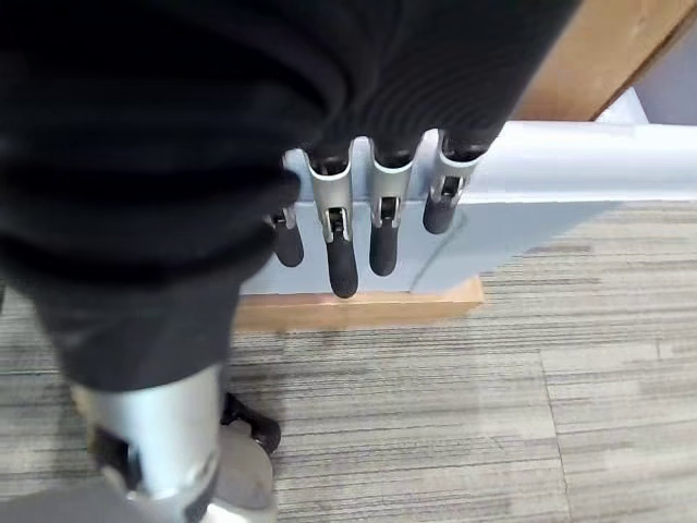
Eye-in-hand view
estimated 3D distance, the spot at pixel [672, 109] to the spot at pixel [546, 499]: 62.3 cm
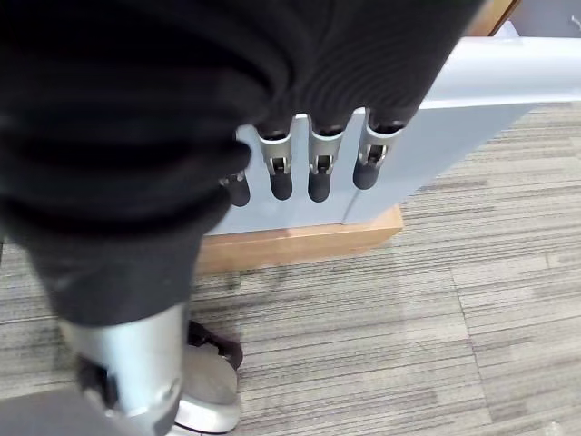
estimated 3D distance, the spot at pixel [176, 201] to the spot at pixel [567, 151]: 100.8 cm
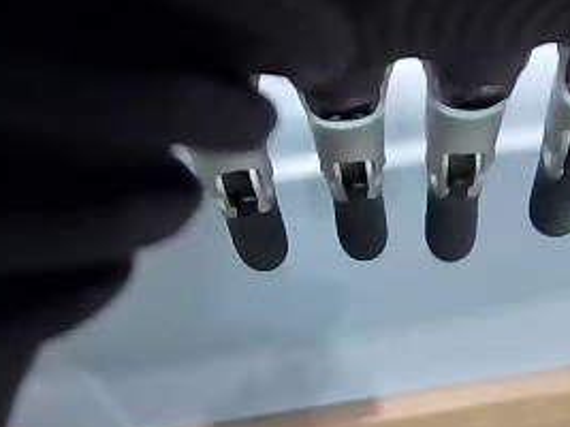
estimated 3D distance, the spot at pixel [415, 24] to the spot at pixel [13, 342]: 5.7 cm
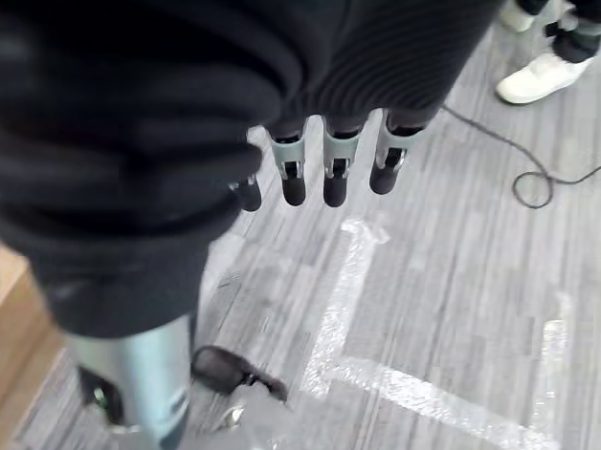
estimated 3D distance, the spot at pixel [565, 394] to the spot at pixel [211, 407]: 74.2 cm
